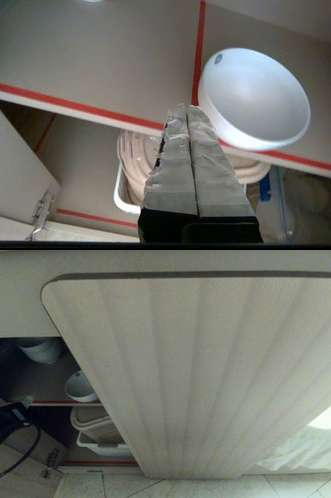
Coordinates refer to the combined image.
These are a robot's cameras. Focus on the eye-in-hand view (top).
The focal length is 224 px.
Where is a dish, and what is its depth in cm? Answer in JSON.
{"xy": [252, 100], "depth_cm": 26.2}
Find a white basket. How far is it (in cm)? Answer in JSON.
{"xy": [119, 195], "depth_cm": 41.5}
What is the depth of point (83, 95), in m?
0.247
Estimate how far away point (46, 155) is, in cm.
62.4
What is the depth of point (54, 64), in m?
0.255
